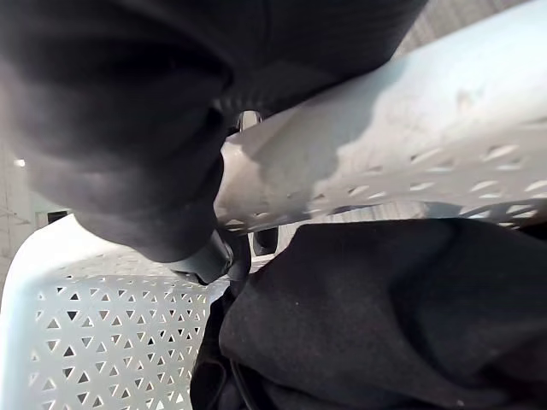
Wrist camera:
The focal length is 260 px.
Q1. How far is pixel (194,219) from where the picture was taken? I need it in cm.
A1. Roughly 7.1 centimetres.

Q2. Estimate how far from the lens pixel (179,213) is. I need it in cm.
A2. Roughly 6.5 centimetres.

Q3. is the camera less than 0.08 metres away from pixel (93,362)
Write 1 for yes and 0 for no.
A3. 0

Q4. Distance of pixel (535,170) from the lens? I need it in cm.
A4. Roughly 6.9 centimetres.

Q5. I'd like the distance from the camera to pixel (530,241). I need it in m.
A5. Roughly 0.087 metres.

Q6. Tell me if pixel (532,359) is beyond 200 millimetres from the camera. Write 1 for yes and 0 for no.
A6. 0

